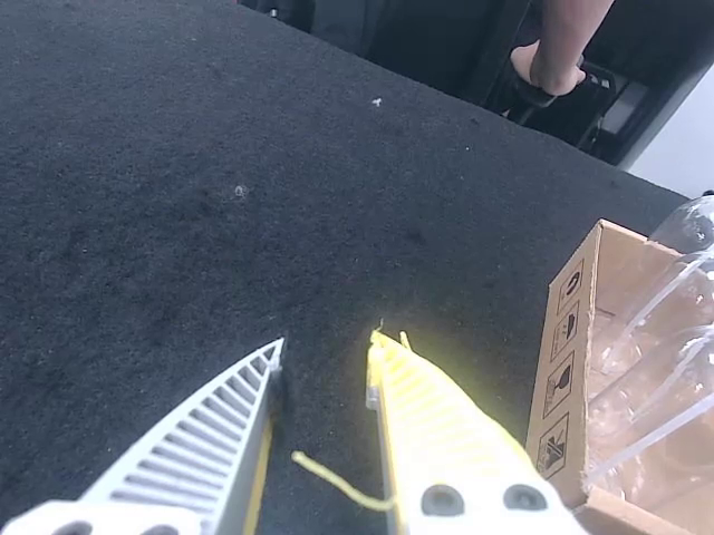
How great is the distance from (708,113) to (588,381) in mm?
1737

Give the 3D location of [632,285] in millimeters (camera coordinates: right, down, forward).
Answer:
(154, 14, 273)

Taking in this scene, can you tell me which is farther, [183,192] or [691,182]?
[691,182]

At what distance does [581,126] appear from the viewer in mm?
1721

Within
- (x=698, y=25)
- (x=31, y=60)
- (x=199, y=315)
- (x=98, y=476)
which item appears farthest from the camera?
(x=698, y=25)

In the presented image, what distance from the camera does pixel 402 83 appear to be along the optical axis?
44.4 cm

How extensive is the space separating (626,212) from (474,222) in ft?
0.450

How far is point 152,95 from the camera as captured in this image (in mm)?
356

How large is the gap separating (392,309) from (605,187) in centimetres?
23.8

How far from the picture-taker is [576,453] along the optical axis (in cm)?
17.7

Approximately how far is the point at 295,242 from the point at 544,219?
7.12 inches

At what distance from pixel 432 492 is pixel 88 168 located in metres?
0.279

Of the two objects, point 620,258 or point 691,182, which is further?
point 691,182

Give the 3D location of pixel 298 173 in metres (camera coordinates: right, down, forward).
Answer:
(-0.030, -0.056, 0.328)

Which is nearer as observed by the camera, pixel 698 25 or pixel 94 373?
pixel 94 373

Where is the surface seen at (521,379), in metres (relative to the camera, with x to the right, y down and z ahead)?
(0.089, 0.060, 0.256)

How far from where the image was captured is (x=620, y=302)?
11.05 inches

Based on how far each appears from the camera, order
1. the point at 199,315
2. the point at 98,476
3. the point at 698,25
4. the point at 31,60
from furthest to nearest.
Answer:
the point at 698,25 > the point at 31,60 > the point at 199,315 > the point at 98,476

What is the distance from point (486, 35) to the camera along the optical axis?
61.8 cm

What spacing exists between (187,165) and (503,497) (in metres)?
0.280

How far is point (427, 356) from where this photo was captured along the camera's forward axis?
25.2cm

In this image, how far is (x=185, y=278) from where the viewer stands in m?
0.251

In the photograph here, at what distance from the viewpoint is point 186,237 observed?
0.886 ft
